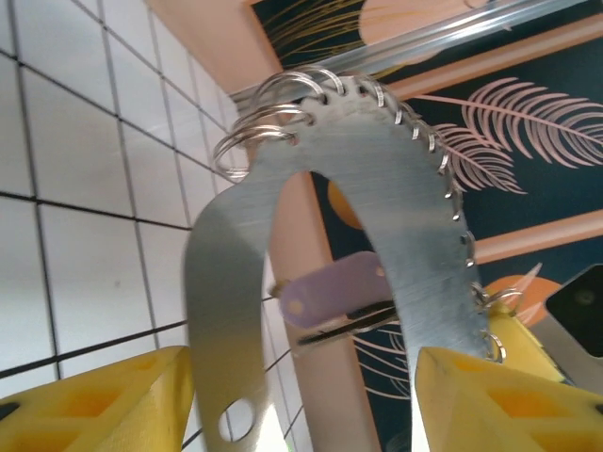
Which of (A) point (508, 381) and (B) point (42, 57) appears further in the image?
(B) point (42, 57)

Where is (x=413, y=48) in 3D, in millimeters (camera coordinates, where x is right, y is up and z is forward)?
(232, 367, 757)

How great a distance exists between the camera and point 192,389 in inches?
3.69

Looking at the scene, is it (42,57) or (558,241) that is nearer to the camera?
(42,57)

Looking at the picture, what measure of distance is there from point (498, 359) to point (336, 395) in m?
0.626

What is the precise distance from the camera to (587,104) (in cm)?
67.9

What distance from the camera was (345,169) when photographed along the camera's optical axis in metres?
0.109

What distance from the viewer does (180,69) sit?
52.9 cm

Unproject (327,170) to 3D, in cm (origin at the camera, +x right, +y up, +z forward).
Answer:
(0.8, 1.6, 10.6)

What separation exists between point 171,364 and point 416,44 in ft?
2.707

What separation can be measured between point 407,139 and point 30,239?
22.8cm

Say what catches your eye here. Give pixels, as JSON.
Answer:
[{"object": "tag", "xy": [325, 295]}, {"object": "keyring", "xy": [349, 160]}]

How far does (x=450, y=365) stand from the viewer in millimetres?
78

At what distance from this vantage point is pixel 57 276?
0.779ft

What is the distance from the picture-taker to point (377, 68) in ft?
2.538

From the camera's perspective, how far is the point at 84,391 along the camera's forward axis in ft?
0.236

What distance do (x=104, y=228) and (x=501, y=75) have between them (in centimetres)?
75.4

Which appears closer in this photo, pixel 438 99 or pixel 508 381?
pixel 508 381
